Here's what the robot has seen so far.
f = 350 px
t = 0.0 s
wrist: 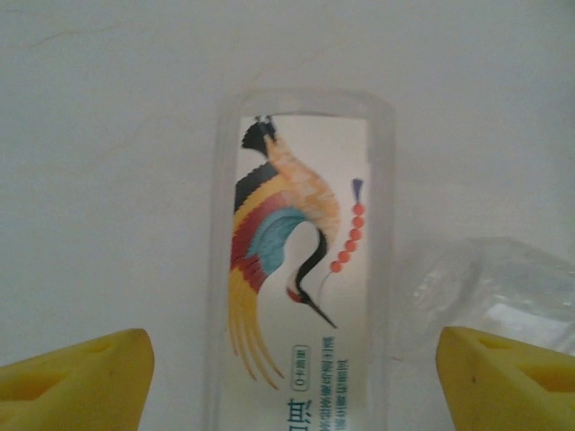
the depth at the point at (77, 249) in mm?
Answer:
170 millimeters
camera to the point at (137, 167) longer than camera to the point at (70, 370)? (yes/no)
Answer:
yes
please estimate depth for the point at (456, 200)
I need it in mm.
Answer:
161 millimeters
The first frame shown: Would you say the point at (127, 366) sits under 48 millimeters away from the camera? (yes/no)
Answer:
no
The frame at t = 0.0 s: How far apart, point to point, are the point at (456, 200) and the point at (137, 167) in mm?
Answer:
152 millimeters
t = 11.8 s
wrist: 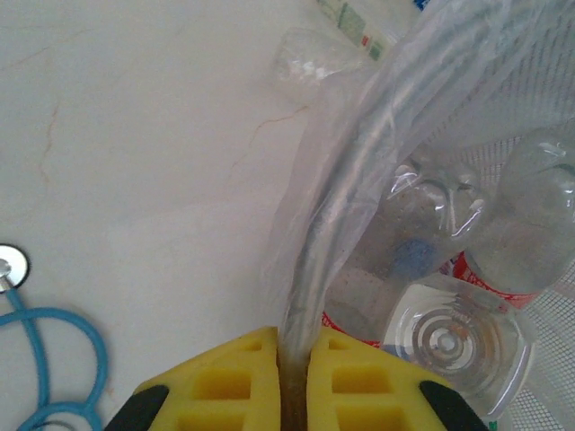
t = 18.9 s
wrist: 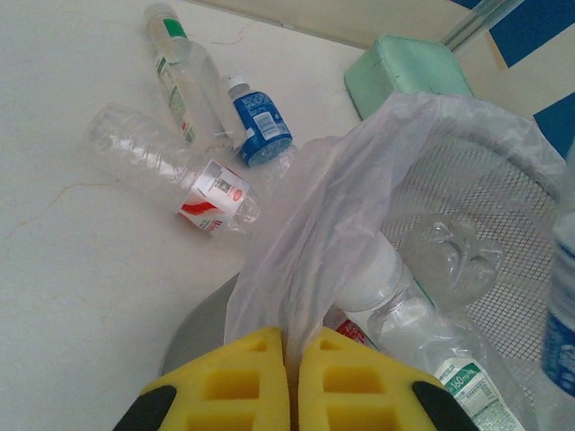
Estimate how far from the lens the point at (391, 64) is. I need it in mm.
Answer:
553 millimeters
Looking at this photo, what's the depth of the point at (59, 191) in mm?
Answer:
332 millimeters
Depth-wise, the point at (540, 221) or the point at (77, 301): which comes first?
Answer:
the point at (540, 221)
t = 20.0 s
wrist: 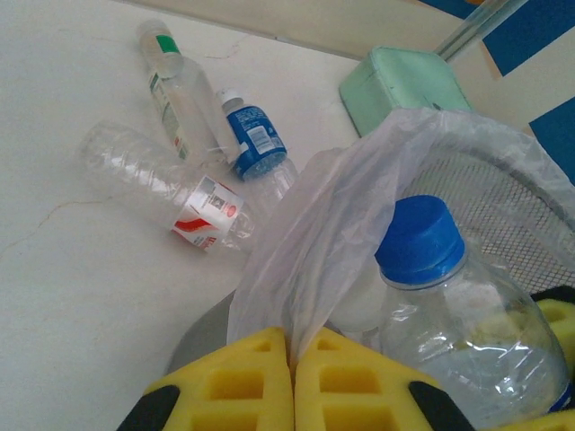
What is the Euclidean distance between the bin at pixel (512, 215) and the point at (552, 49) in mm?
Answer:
664 millimeters
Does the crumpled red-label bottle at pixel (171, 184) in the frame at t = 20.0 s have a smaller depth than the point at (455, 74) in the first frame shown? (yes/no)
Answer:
no
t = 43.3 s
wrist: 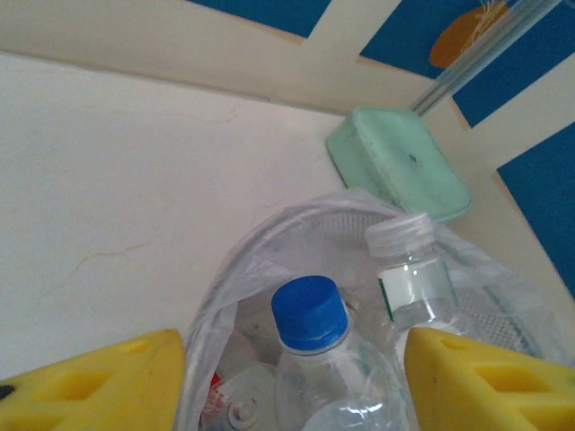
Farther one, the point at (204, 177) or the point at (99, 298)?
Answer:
the point at (204, 177)
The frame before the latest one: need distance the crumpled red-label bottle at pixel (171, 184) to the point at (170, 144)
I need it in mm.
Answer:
104 millimeters
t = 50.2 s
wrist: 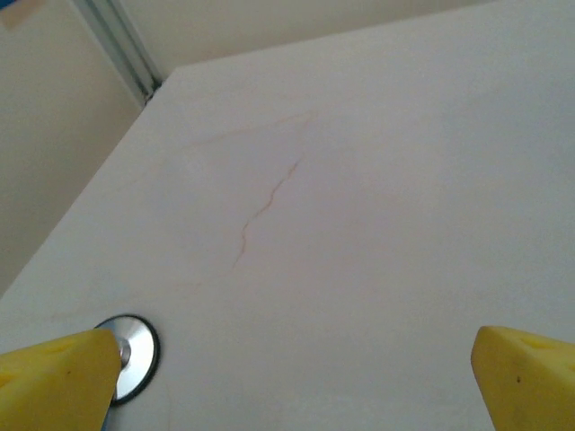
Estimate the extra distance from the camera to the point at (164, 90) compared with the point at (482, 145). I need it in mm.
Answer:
205 millimeters
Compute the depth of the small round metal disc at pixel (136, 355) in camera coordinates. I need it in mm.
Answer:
185 millimeters
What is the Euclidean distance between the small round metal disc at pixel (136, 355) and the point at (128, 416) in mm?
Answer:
28 millimeters
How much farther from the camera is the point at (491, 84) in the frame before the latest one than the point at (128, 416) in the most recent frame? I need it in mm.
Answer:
592 millimeters
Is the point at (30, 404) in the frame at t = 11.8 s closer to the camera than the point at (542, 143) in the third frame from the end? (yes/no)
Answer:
yes
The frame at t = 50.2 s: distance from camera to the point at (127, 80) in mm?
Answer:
477 millimeters
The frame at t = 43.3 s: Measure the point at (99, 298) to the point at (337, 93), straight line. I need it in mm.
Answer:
615 millimeters
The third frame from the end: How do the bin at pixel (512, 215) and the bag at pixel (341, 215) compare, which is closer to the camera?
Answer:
the bag
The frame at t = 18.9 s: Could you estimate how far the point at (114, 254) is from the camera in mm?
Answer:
335 millimeters
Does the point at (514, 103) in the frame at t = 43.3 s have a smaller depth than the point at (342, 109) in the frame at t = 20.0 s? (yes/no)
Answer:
no
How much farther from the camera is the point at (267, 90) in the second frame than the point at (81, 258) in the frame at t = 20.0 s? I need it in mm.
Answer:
68 millimeters
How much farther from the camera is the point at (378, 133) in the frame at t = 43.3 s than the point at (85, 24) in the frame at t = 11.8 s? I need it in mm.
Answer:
272 millimeters
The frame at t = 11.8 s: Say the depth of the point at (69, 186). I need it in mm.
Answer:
348 millimeters
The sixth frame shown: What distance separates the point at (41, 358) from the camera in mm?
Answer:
74 millimeters
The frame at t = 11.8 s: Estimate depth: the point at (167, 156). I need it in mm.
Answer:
366 millimeters
